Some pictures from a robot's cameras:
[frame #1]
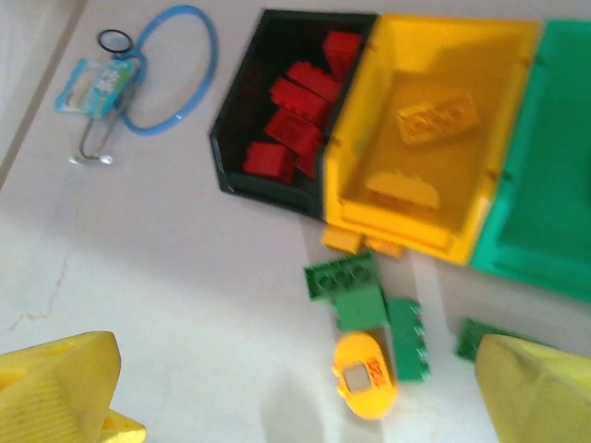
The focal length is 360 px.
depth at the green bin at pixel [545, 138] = 30.7 cm.
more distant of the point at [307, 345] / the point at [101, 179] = The point at [101, 179].
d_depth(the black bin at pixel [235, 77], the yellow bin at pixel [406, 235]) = 5.0 cm.
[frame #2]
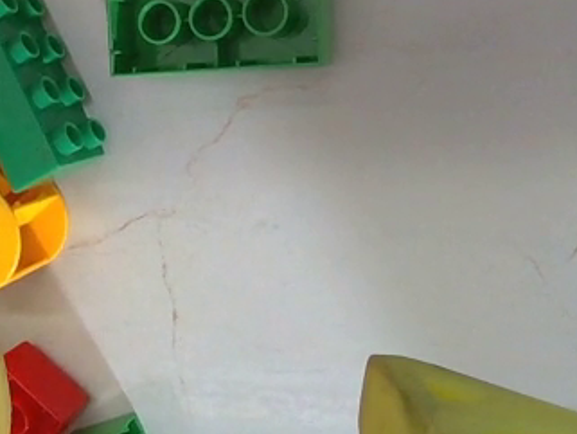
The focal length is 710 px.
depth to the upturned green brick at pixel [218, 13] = 20.0 cm.
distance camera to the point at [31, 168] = 20.6 cm.
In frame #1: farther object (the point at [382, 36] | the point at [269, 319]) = The point at [269, 319].
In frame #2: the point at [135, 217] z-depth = 23.7 cm.
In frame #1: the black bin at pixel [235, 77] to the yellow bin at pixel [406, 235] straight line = 21.5 cm.
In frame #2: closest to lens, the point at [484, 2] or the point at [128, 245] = The point at [484, 2].
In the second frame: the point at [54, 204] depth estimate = 24.0 cm.
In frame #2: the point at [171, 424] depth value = 25.0 cm.
